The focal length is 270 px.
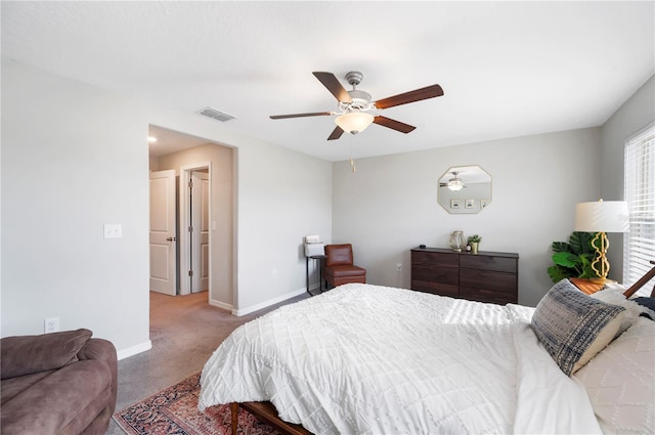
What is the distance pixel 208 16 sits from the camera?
1.50 metres

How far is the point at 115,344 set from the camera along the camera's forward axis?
8.11 ft

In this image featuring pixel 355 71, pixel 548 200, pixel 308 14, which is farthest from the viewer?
pixel 548 200

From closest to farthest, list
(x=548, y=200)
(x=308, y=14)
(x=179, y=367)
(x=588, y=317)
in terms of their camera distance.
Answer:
(x=588, y=317) < (x=308, y=14) < (x=179, y=367) < (x=548, y=200)

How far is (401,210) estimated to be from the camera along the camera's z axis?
15.1 feet

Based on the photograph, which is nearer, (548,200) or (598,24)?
(598,24)

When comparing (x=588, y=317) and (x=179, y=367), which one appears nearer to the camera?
(x=588, y=317)

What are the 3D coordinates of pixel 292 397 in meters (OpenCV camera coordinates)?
(-0.17, 0.87, 1.30)

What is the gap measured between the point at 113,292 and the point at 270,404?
1966 millimetres

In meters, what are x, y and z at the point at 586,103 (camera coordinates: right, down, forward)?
(2.50, -1.10, 2.60)

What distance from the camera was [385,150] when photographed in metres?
4.49

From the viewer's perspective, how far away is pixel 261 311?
12.5ft

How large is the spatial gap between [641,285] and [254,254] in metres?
3.64

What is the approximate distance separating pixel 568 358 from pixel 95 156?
11.3ft

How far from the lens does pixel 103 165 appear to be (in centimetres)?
239

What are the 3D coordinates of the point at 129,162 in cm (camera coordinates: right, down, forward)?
(-188, -52, 255)

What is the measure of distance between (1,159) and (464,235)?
193 inches

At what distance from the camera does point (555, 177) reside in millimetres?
3520

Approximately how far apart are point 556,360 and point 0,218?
3430 mm

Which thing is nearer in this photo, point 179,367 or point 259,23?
point 259,23

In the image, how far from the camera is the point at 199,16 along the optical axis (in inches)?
58.8

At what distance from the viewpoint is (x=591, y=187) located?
10.9ft

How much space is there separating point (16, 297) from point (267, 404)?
6.73 ft
